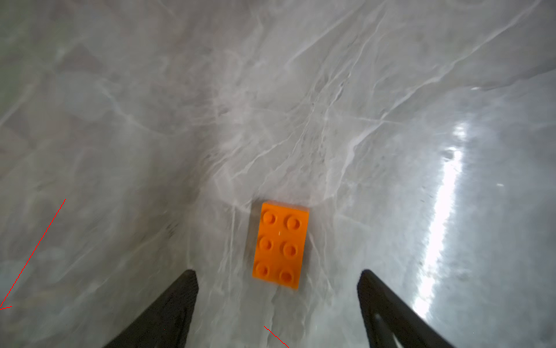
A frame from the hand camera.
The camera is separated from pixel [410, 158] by 5.2 inches.
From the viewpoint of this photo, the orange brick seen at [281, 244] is 5.1 inches away.
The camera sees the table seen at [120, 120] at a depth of 7.1 inches.
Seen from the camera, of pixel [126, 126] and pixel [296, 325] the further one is pixel [126, 126].
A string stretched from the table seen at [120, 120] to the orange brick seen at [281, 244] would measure 7.1 inches.
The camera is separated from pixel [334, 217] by 5.6 inches.
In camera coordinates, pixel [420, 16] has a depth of 5.2 inches.
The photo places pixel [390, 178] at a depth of 5.3 inches.
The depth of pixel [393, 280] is 5.2 inches.
